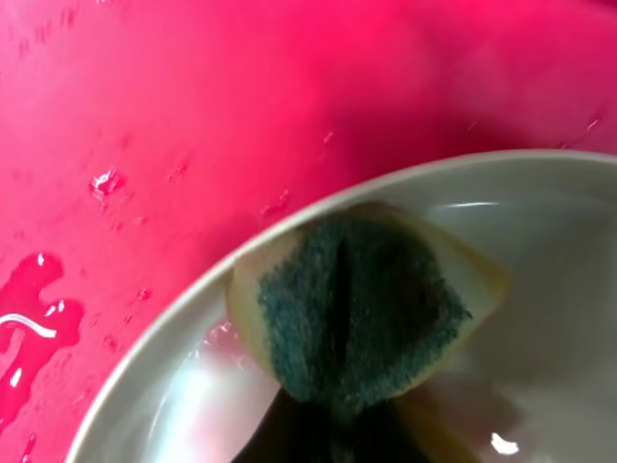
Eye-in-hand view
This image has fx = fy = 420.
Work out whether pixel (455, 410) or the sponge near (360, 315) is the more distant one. pixel (455, 410)
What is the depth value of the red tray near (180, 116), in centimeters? about 8.1 centimeters
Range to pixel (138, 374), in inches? about 3.8 inches
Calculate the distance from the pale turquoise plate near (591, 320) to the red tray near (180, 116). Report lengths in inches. about 4.3 inches
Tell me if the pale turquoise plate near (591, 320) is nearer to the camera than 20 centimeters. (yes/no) yes
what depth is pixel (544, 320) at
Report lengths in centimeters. about 10.1 centimeters
